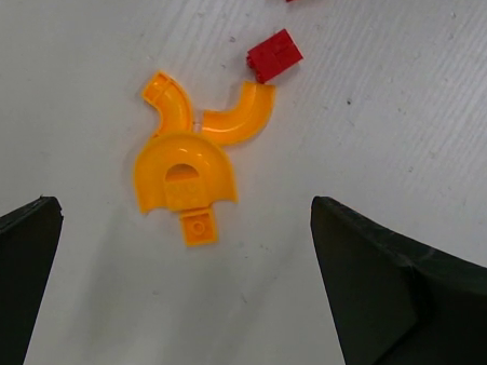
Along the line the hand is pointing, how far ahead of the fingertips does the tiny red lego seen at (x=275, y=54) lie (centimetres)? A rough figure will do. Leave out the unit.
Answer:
7
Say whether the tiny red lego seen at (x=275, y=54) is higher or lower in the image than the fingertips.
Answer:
higher
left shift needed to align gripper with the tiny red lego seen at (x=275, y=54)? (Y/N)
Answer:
N
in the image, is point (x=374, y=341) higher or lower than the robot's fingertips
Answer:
lower
